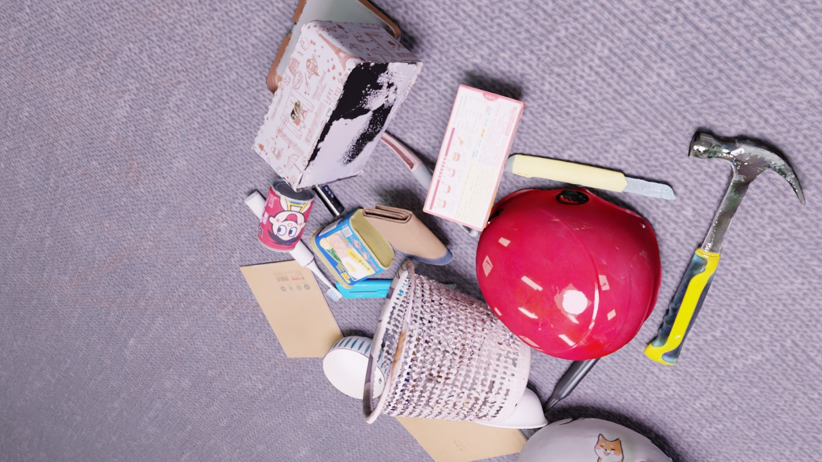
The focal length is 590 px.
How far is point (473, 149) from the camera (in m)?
0.68
